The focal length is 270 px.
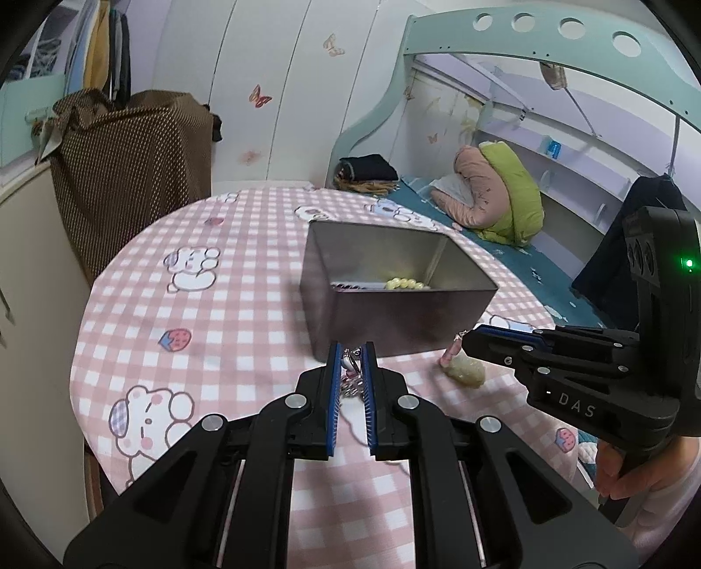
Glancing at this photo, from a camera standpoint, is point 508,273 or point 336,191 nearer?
point 508,273

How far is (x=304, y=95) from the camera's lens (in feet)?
3.97

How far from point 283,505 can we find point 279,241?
293 mm

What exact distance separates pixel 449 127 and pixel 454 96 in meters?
0.25

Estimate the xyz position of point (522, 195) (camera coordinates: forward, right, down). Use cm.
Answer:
(124.1, 96.5, -48.5)

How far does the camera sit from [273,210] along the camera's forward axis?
377mm

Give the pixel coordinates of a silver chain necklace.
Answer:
[351, 377]

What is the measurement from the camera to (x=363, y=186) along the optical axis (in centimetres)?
141.0

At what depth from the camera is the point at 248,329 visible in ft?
0.64

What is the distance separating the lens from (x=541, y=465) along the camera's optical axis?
0.04 meters

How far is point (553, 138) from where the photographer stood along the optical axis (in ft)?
4.05

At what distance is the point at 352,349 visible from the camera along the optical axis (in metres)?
0.18

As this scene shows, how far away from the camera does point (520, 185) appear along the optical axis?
4.091 feet

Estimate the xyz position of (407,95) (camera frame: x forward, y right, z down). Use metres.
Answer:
(1.405, 0.363, -1.204)

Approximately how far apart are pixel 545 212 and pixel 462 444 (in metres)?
1.92

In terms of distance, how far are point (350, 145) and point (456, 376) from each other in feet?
5.18

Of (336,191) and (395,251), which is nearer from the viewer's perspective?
(395,251)

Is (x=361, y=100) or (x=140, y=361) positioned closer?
(x=140, y=361)
